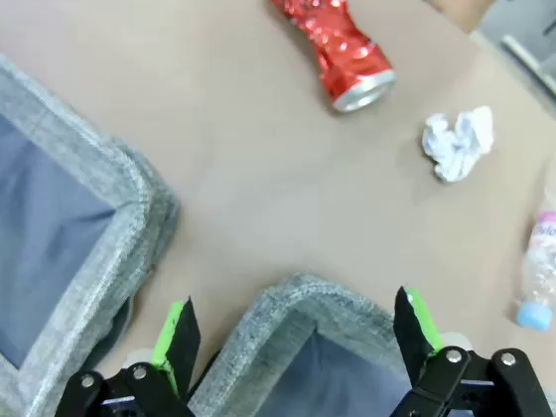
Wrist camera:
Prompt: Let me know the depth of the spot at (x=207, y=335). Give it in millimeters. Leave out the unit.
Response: 235

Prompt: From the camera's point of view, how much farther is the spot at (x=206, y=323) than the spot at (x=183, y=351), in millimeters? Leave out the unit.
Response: 121

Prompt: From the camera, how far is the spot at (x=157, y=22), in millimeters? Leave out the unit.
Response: 261

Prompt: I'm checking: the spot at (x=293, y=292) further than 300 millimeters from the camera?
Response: no

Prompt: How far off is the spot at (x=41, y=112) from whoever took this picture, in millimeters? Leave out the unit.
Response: 230

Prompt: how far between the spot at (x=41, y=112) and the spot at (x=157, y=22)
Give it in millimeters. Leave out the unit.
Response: 118

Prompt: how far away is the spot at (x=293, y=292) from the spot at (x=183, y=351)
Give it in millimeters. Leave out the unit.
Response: 74

